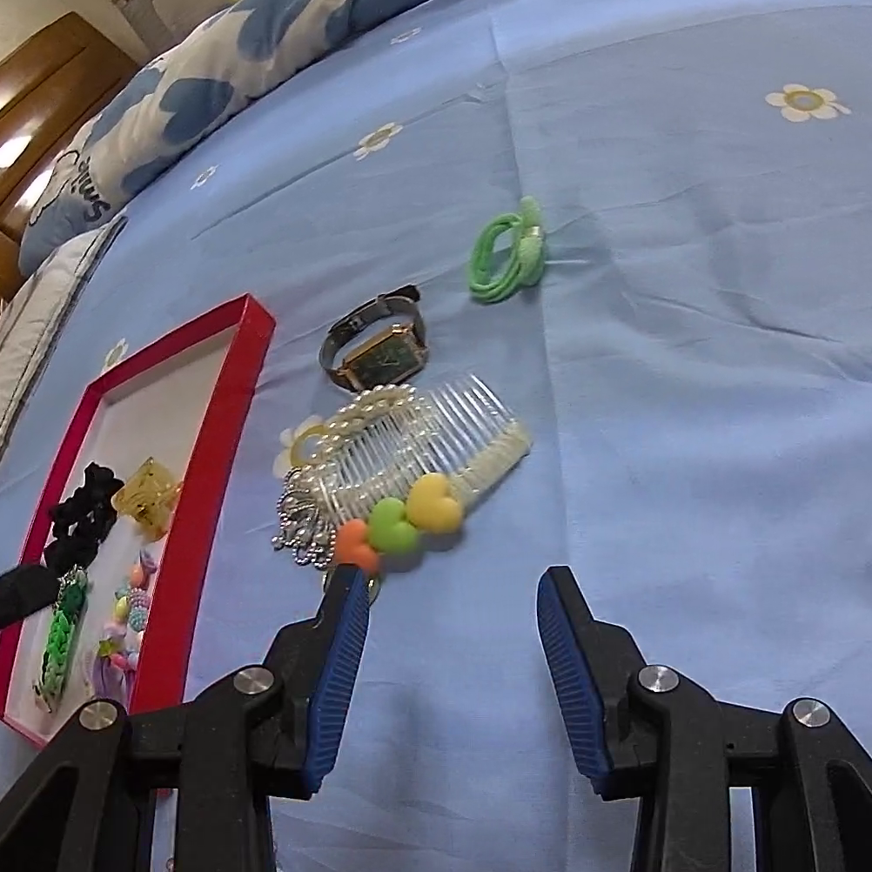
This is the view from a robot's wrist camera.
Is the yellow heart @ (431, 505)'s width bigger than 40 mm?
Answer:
Nope.
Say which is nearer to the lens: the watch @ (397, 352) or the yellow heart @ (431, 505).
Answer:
The yellow heart.
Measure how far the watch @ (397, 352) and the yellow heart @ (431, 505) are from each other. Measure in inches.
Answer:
Roughly 3.4 in.
